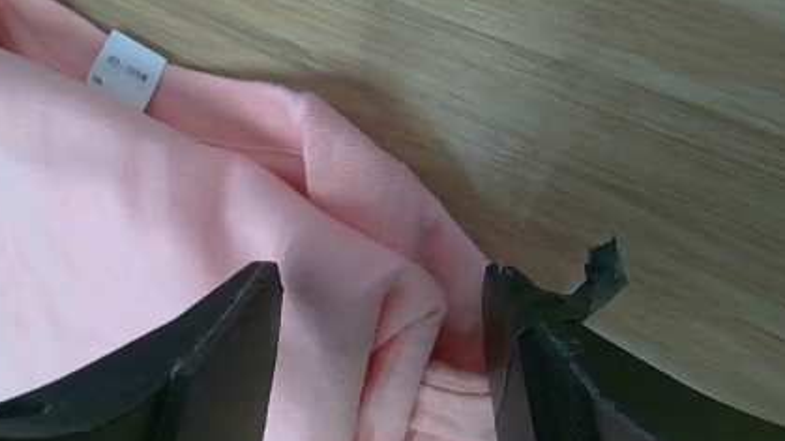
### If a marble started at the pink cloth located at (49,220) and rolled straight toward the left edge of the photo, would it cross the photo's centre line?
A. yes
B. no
B

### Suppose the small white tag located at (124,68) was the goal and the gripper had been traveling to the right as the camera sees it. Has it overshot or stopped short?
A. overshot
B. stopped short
A

